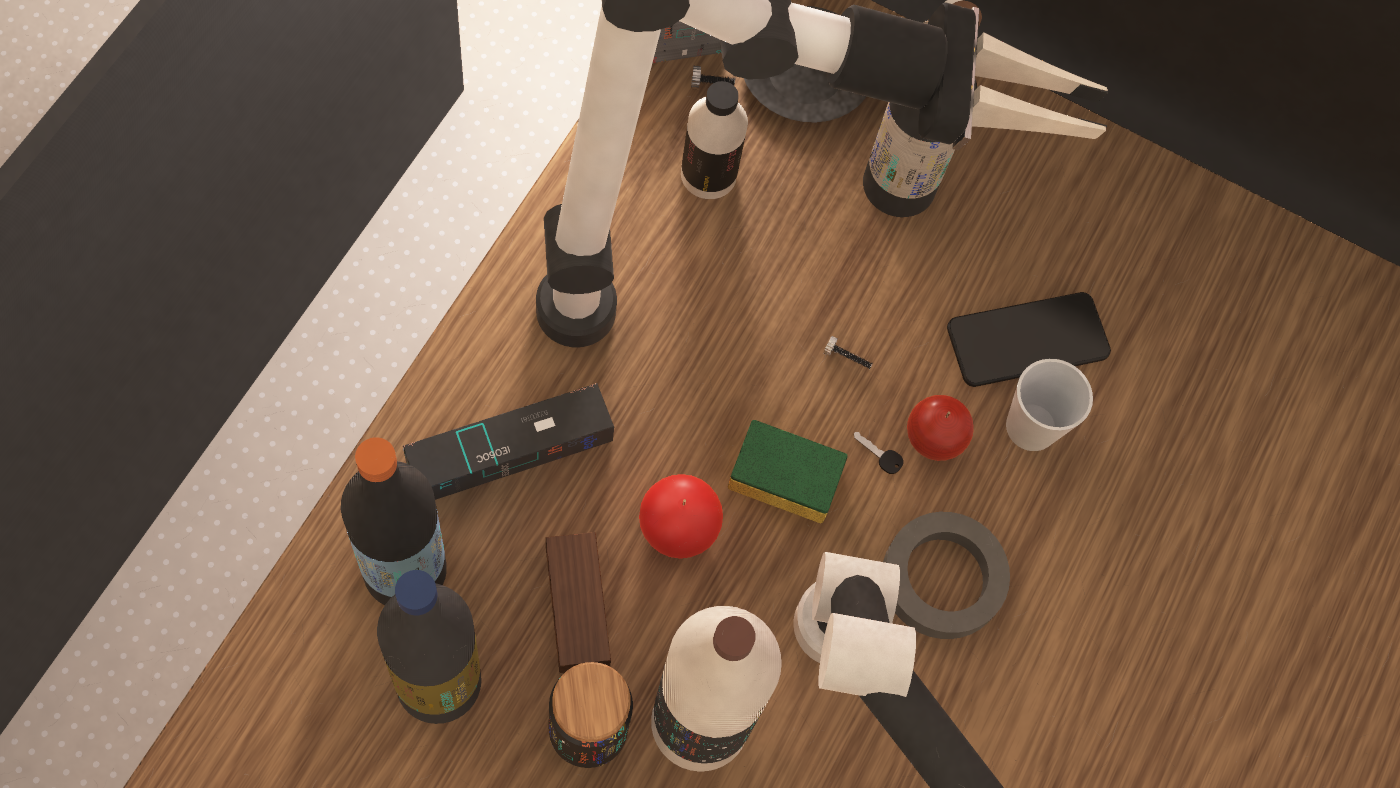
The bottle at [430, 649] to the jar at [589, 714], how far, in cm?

16

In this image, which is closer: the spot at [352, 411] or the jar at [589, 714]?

jar at [589, 714]

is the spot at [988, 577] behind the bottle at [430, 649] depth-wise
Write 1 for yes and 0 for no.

1

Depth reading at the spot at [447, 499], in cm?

162

